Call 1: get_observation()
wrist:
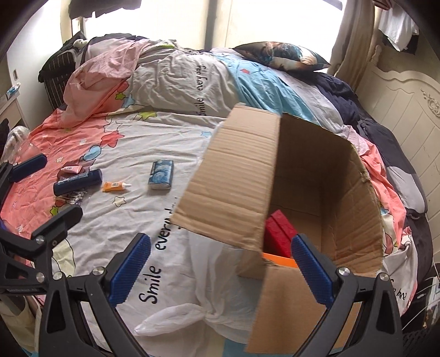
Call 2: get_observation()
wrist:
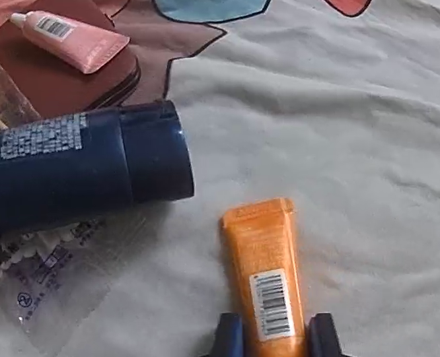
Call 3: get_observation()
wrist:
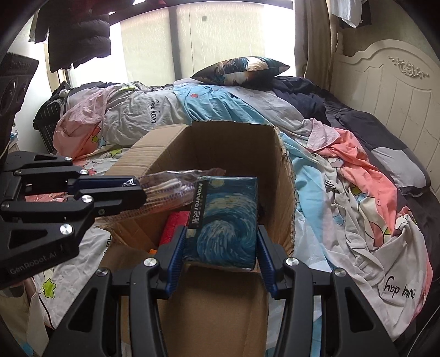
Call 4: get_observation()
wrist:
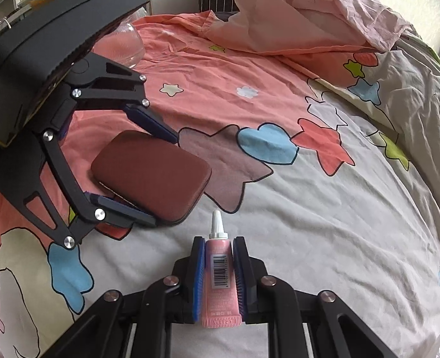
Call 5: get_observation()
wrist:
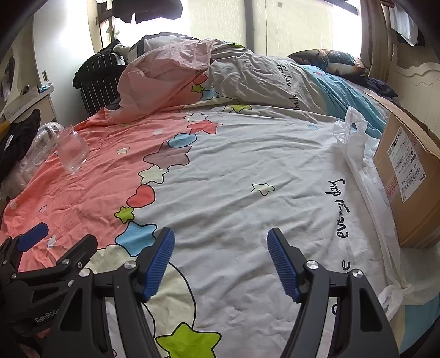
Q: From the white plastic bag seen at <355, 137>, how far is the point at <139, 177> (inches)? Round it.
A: 17
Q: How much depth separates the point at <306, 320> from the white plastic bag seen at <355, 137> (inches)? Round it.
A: 8
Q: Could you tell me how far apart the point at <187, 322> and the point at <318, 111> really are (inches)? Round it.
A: 23
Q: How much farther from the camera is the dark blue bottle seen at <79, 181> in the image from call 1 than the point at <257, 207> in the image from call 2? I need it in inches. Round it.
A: 6
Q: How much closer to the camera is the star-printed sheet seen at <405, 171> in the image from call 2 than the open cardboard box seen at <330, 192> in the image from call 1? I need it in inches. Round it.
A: 7
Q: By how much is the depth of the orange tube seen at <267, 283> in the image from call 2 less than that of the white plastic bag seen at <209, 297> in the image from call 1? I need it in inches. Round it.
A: 4
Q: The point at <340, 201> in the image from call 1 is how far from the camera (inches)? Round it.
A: 11
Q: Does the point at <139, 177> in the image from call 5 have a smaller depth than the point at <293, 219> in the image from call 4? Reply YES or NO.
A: NO
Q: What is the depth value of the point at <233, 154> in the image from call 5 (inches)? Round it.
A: 12
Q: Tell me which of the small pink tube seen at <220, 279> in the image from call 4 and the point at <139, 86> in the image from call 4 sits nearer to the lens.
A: small pink tube seen at <220, 279> in the image from call 4
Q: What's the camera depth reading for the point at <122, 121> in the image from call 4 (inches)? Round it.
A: 8
